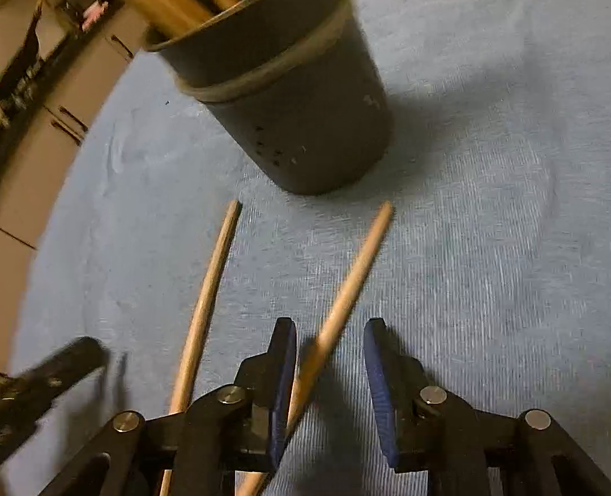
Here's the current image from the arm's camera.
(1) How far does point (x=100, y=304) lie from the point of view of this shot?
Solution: The camera is separated from point (x=100, y=304) by 21.4 centimeters.
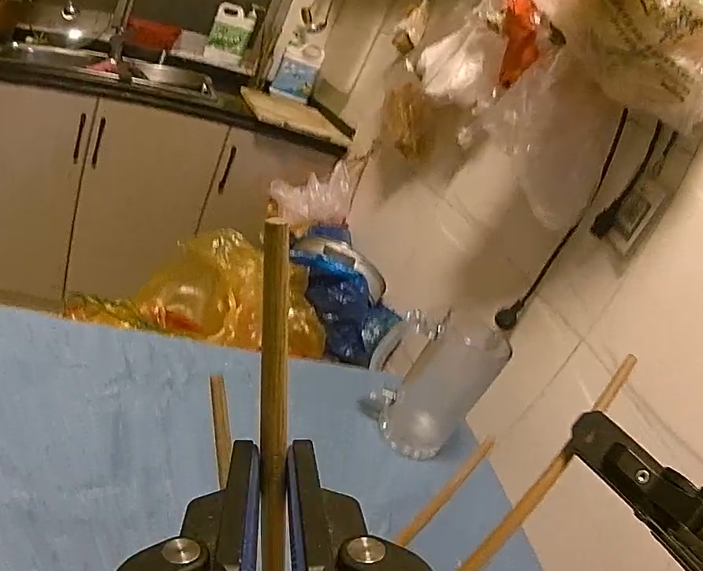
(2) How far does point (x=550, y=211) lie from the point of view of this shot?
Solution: The camera is separated from point (x=550, y=211) by 63.4 centimeters.
